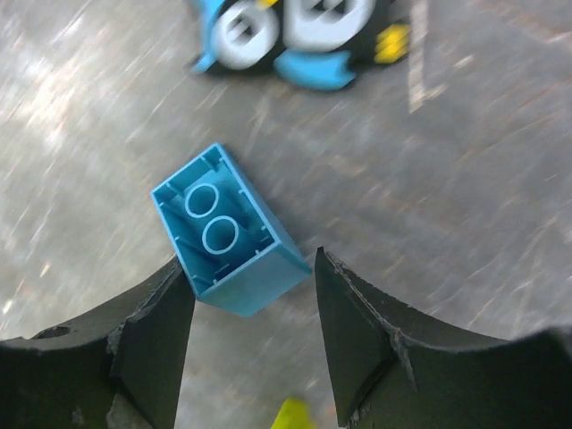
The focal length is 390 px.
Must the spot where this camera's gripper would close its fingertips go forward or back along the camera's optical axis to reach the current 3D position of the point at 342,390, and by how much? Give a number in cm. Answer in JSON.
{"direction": "back", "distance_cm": 4.1}

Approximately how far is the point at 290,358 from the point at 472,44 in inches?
5.61

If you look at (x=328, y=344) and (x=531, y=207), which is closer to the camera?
(x=328, y=344)

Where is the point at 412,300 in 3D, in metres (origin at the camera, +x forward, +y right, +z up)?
(0.167, 0.053, -0.036)

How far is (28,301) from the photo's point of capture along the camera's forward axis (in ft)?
0.49

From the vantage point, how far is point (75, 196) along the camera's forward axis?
0.467ft

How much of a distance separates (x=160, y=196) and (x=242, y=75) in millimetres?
53

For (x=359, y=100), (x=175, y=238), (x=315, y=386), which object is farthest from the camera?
(x=315, y=386)

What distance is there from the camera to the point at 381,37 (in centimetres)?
12.3

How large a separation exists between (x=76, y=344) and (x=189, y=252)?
2.67 inches

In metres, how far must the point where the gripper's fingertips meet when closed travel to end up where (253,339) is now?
0.04

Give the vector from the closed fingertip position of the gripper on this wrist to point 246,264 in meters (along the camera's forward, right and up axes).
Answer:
(-0.033, 0.000, 0.002)

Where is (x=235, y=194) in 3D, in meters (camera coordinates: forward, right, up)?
(0.136, -0.018, 0.007)

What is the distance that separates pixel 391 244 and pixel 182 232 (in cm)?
8.4

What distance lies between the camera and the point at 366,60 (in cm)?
12.6

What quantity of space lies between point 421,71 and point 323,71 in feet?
0.14

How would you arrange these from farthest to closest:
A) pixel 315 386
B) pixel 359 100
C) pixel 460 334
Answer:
pixel 315 386 > pixel 359 100 > pixel 460 334

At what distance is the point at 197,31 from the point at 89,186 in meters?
0.07

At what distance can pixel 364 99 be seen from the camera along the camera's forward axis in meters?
0.14

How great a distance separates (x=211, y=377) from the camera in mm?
166

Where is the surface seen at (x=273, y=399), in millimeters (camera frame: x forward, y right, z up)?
(172, -6, -82)

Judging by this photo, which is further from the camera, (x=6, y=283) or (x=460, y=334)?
(x=6, y=283)

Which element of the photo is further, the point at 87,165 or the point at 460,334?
the point at 87,165

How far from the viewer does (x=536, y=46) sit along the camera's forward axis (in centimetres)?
14.7

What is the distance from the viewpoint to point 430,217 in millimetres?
159

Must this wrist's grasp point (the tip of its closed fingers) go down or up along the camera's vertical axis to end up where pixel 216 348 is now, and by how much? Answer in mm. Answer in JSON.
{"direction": "down", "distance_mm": 40}

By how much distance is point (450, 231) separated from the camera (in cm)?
16.1
